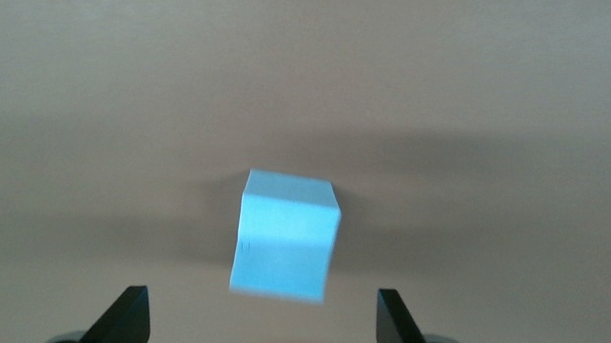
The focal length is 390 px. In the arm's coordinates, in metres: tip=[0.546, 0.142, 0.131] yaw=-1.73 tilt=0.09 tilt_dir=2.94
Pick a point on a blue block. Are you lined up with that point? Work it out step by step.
Blue block: pixel (291, 214)
Where the gripper would land: (273, 229)
Error right in the picture ≈ 0.011 m
Error up in the picture ≈ 0.010 m
Picture right, in the arm's axes = (cos(yaw), sin(yaw)) = (cos(-1.73), sin(-1.73)) = (-0.159, -0.987)
Picture up, in the arm's axes = (-sin(yaw), cos(yaw)) = (0.987, -0.159)
Move = error right · picture right + error up · picture up = 0.011 · (-0.159, -0.987) + 0.010 · (0.987, -0.159) = (0.008, -0.012) m
Target = tip + move = (0.546, 0.142) + (0.008, -0.012) = (0.554, 0.130) m
Length of the move = √(0.008² + (-0.012)²) = 0.014 m
Lined up (within 0.02 m)? 0.014 < 0.02, so yes
